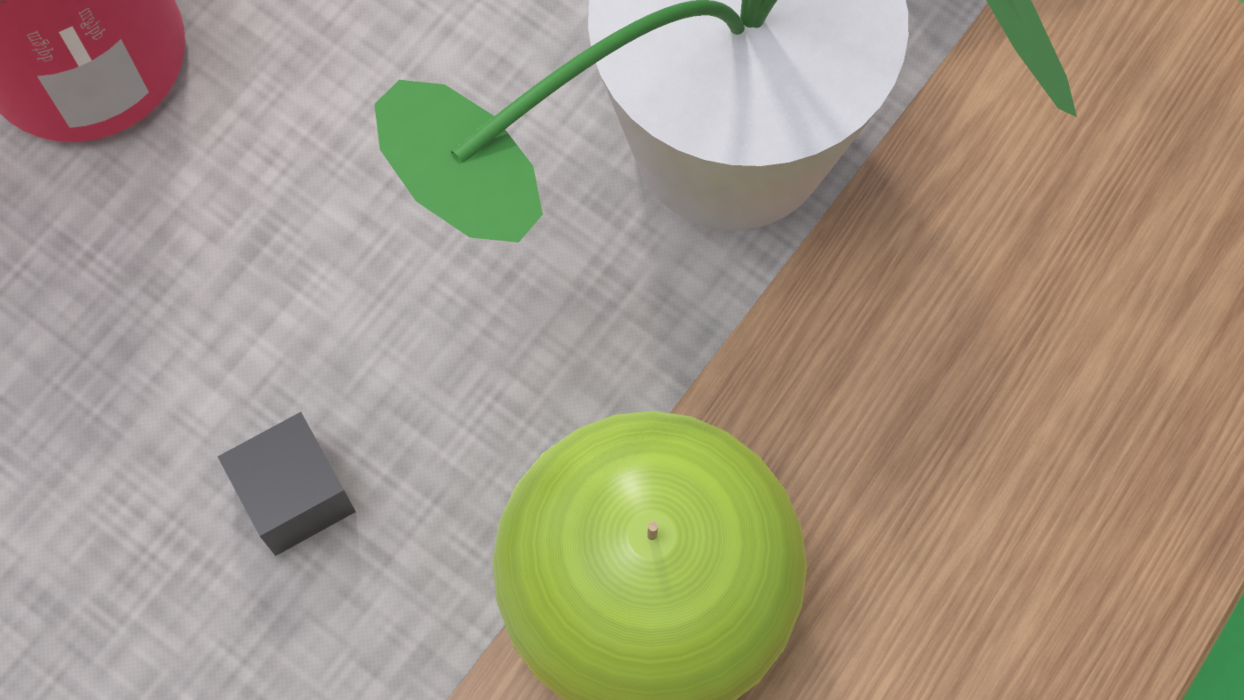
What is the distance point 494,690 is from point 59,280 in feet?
0.598

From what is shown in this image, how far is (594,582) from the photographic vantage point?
0.477m

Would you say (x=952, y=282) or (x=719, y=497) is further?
(x=952, y=282)

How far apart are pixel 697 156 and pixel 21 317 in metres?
0.216

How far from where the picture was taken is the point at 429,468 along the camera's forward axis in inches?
22.17

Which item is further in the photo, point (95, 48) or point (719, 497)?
point (95, 48)

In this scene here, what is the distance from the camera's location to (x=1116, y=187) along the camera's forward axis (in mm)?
592

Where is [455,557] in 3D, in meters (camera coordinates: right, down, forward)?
(-0.048, 0.060, 0.555)

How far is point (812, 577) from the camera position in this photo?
554 mm

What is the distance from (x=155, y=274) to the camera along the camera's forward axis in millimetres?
582

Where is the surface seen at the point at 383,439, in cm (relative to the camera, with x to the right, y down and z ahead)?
(-7.0, 2.6, 56.6)

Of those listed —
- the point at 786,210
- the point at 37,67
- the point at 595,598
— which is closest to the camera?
the point at 595,598

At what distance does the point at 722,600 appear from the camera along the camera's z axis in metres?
0.479

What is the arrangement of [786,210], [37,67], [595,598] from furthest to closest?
[786,210], [37,67], [595,598]

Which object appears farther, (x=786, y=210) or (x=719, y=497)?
(x=786, y=210)

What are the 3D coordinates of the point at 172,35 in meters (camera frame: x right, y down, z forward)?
(-0.137, -0.096, 0.584)

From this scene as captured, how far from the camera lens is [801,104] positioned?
51.4 cm

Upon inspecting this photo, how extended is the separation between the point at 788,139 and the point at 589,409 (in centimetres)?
10.8

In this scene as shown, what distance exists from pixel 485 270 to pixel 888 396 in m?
0.127

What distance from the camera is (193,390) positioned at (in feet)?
1.871

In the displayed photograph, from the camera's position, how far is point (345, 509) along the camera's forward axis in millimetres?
551

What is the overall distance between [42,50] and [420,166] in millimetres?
154

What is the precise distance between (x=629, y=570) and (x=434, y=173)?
0.112 m
